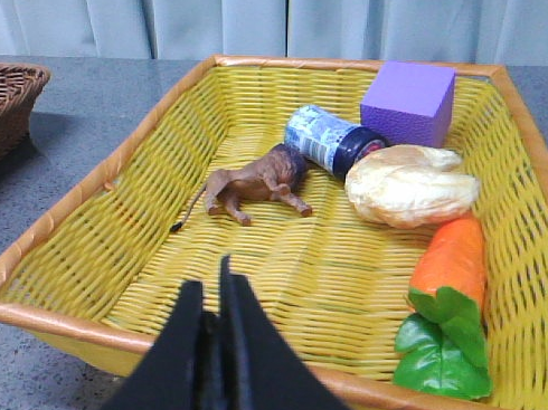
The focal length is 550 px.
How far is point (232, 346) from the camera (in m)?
0.09
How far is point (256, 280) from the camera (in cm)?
36.5
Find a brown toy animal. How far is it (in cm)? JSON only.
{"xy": [272, 177], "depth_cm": 43.0}
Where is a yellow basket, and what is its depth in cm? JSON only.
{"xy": [91, 278], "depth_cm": 34.3}
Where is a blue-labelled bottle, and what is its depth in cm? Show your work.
Pixel: (334, 143)
Opposite edges: (317, 163), (346, 120)
Size in pixels = √((346 − 317)² + (163 − 120)²) = 52 px
True size ≈ 4.2 cm
Depth = focal length × true size ÷ size in pixels = 550 × 4.2 ÷ 52 = 44.4 cm
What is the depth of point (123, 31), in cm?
78.8
